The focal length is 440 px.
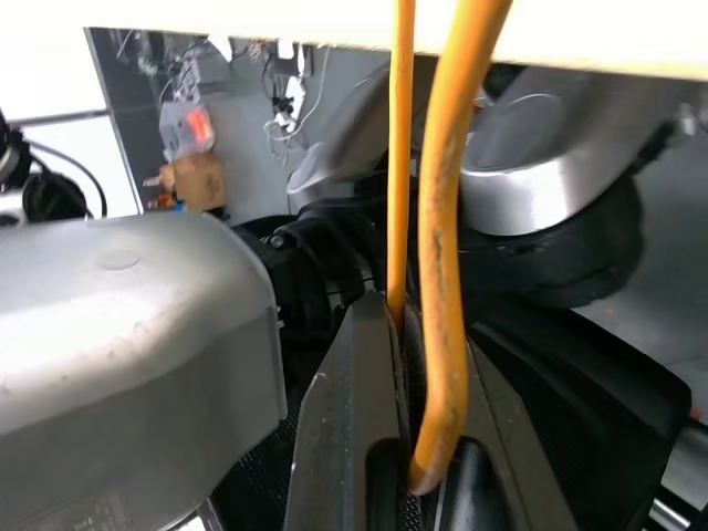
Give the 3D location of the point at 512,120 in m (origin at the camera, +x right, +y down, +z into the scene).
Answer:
(0.093, -0.084, 0.250)

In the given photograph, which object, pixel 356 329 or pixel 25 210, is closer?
pixel 356 329

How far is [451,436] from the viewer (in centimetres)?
6.0

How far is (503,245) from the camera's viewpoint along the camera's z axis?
0.252 meters

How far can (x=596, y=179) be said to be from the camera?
219mm

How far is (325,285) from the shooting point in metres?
0.259

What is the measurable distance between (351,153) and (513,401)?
1.216ft

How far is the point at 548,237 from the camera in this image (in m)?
0.236

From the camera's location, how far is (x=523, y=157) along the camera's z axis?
0.230 meters

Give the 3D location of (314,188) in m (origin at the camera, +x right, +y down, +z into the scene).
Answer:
(-0.033, -0.074, 0.416)

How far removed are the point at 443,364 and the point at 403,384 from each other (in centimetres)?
1.0

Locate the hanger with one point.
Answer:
(448, 222)

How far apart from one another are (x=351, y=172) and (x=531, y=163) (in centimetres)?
20.9

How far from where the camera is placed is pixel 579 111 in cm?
22.7

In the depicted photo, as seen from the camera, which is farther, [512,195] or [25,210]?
[25,210]

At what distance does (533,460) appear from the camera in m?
0.059

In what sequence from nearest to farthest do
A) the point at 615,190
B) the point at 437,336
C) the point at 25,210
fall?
the point at 437,336 < the point at 615,190 < the point at 25,210
